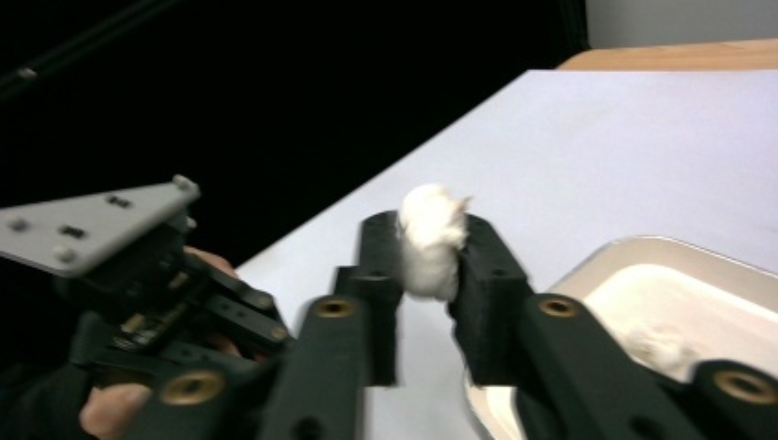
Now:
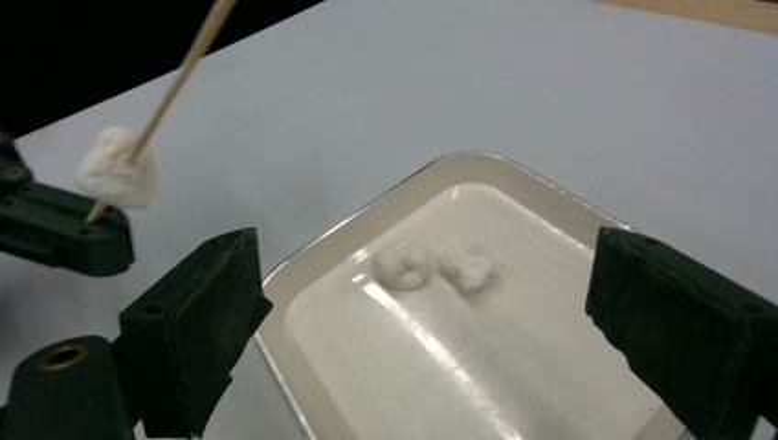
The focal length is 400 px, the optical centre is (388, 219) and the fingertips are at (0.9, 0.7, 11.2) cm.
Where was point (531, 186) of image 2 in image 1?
[709, 263]
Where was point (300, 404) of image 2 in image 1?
out of view
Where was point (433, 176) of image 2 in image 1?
[604, 262]
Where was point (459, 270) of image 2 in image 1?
[651, 347]
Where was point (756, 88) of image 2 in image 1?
out of view
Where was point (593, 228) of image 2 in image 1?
out of view
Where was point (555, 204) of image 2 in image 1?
[741, 278]
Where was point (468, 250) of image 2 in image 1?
[655, 328]
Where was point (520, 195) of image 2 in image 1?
[697, 272]
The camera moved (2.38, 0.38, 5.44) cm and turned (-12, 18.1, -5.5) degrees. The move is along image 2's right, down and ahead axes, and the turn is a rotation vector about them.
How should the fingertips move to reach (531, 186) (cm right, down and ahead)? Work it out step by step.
Match in image 1: (709, 263)
Lens distortion: small, but the point shifts too little to triangulate reliably
Depth by eye ≈ 19.9 cm
Right of the camera = (x - centre x) × depth / focal length = (531 - 388) × 19.9 / 400 = 7.1 cm
Down from the camera = (y - centre y) × depth / focal length = (186 - 219) × 19.9 / 400 = -1.6 cm
Offset = (right, down, depth) - fingertips = (7.1, -1.6, 19.9) - (0.9, 0.7, 11.2) = (6.2, -2.3, 8.7) cm
If I closed now, would that point be between the fingertips? no
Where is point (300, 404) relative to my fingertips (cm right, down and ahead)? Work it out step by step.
Match in image 1: out of view, so can't triangulate
Depth by eye ≈ 15.1 cm
Right of the camera = (x - centre x) × depth / focal length = (300 - 388) × 15.1 / 400 = -3.3 cm
Down from the camera = (y - centre y) × depth / focal length = (404 - 219) × 15.1 / 400 = 7.0 cm
Offset = (right, down, depth) - fingertips = (-3.3, 7.0, 15.1) - (0.9, 0.7, 11.2) = (-4.2, 6.3, 3.9) cm
If I closed now, would that point be between the fingertips? no
